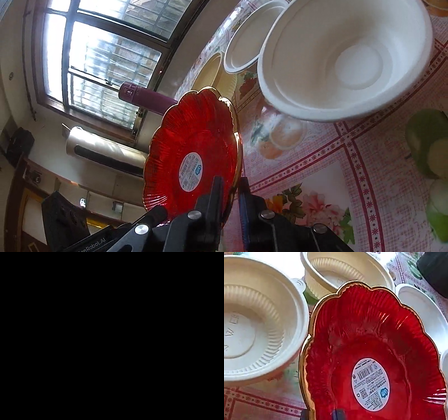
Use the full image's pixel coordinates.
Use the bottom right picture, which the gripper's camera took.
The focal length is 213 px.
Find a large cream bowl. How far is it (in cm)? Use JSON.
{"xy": [230, 318], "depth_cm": 21.3}
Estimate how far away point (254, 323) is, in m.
0.223
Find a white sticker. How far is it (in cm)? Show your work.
Location: (371, 383)
Endpoints: (364, 358), (377, 411)
Span in pixels = √((377 - 364)² + (411 - 358)²) = 55 px
Physical span ≈ 4.6 cm
Depth = focal length · physical span / span in pixels = 213 · 4.6 / 55 = 17.8 cm
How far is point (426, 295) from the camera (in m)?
0.327
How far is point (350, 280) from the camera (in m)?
0.328
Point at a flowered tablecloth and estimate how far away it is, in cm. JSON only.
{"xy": [250, 413], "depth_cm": 17.9}
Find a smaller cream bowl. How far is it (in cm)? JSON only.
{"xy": [346, 267], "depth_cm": 32.4}
